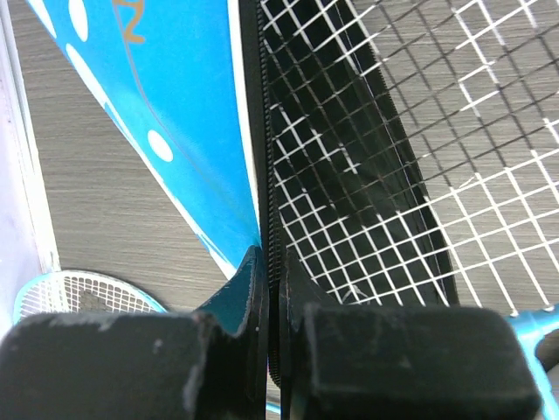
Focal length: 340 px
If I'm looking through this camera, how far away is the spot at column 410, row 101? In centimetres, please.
It's 28.2 centimetres away.
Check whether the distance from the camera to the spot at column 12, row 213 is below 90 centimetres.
Yes
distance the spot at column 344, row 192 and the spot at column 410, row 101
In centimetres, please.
9.3 centimetres
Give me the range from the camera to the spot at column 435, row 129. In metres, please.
Somewhere near 0.284 metres.
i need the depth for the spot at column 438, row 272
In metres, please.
The spot at column 438, row 272 sits about 0.288 metres away.
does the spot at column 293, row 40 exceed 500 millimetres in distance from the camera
No
